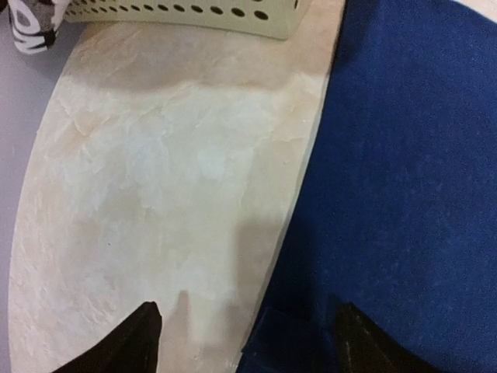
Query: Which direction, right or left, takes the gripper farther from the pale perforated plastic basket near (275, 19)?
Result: left
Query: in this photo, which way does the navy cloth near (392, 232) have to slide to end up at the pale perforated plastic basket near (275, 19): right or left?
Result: left
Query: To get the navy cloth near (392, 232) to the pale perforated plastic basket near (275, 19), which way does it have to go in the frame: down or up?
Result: up
